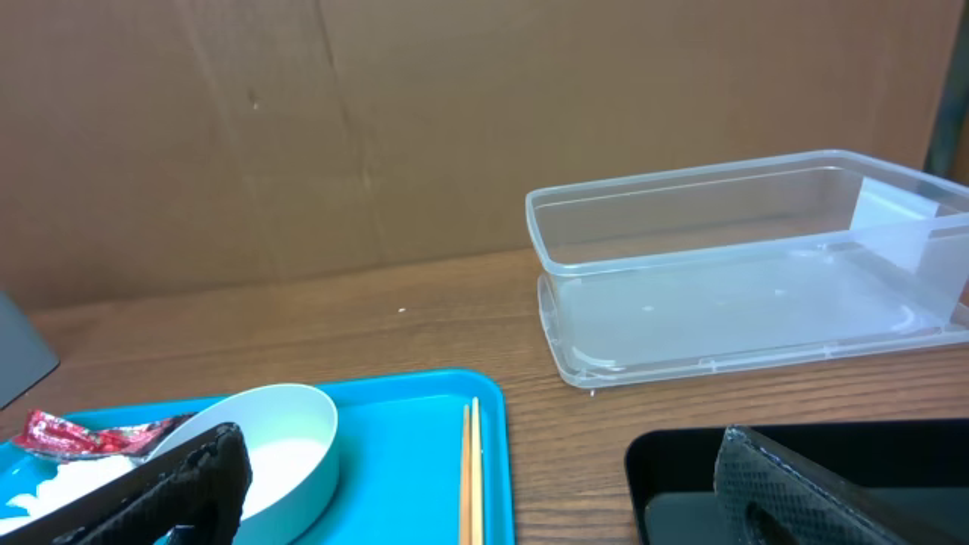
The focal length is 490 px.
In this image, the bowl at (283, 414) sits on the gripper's left.
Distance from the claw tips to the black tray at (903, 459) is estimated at 281 millimeters.
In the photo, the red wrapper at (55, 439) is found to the left of the gripper.
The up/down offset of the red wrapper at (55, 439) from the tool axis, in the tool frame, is 198 millimeters down.
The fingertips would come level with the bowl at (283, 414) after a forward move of 208 millimeters.
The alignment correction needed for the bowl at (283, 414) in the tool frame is 144 millimeters left and 172 millimeters down.
